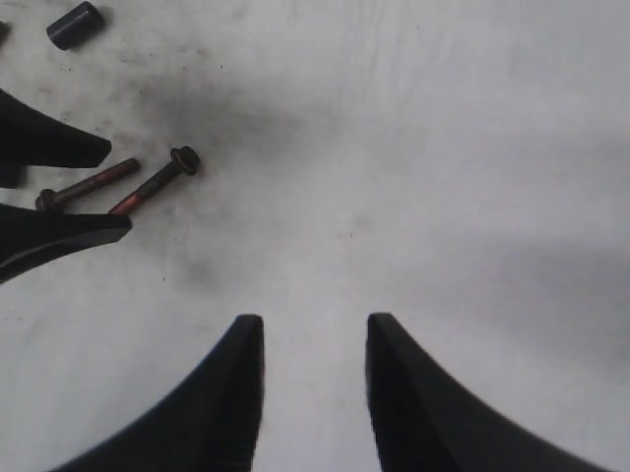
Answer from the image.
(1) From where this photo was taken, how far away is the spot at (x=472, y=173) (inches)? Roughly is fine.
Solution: 11 in or so.
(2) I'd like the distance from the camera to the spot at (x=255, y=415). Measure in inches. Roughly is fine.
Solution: It's roughly 4 in from the lens.
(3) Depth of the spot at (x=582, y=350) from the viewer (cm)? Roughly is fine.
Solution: 26 cm.
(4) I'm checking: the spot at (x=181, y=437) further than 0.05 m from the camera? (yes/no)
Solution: Yes.
